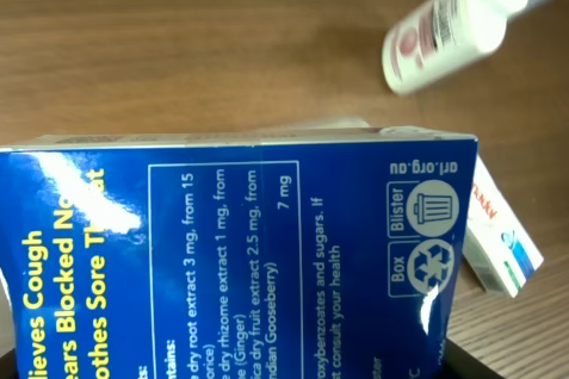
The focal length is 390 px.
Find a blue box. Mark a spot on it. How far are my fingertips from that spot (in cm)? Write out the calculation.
Where the fingertips would meet: at (237, 321), depth ≈ 9.5 cm
Blue box: at (229, 265), depth ≈ 6.1 cm
Ahead = object depth - fingertip depth = 6.1 - 9.5 = -3.4 cm
Right of the fingertips ≈ -0.1 cm
Down from the fingertips ≈ -2.1 cm
Straight-line distance = √(ahead² + right² + down²) = √((-3.4)² + (-0.1)² + (-2.1)²) = 4.0 cm
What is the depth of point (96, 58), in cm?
27.1
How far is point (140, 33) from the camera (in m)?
0.283
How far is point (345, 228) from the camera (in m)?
0.061
